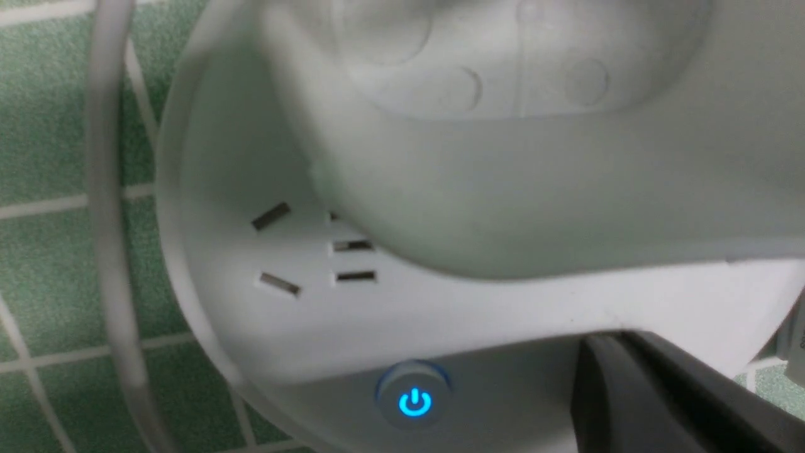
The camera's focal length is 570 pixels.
What's the minimum gripper opening that fits around the button at <412, 395>? Answer: 1.5 cm
From the camera, how far is the button at <412, 395>? Answer: 11.5 cm
